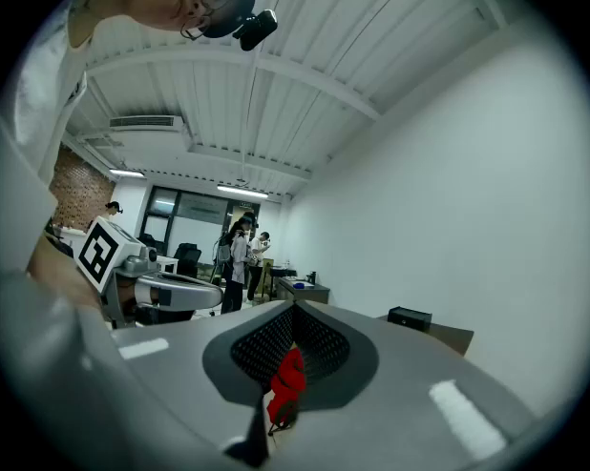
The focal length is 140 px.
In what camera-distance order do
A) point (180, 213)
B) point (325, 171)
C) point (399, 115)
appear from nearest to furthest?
1. point (399, 115)
2. point (325, 171)
3. point (180, 213)

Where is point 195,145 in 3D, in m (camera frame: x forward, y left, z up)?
(2.097, 1.857, 1.664)

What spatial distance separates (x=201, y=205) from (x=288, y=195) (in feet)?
8.47

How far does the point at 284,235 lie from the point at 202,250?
2.38 meters

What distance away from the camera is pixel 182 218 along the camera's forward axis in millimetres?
3546

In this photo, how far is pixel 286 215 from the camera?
12.986 feet

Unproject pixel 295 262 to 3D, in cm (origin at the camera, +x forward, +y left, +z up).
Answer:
(285.7, -0.9, -54.5)

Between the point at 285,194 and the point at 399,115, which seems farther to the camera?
the point at 285,194

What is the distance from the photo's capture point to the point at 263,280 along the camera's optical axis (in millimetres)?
3450

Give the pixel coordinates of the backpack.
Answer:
(287, 378)

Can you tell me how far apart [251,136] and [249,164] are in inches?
21.36

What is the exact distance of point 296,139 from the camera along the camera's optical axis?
79.81 inches

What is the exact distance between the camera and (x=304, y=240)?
104.60 inches

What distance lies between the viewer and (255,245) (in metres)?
3.19

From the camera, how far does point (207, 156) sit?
7.310 ft

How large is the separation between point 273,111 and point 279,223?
2875 millimetres

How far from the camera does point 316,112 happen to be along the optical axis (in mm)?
1494

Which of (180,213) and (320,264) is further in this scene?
(180,213)
